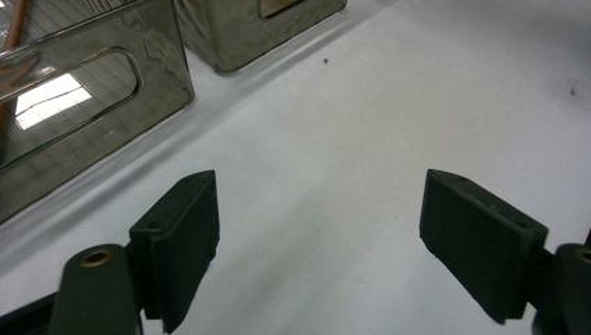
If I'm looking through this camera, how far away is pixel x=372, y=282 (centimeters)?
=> 15 cm
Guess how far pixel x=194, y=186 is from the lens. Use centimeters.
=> 9 cm
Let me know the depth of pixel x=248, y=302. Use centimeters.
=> 14 cm
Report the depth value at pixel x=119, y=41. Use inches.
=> 5 in
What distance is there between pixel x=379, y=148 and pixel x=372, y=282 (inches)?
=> 3 in
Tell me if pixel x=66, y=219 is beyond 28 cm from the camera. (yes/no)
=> no
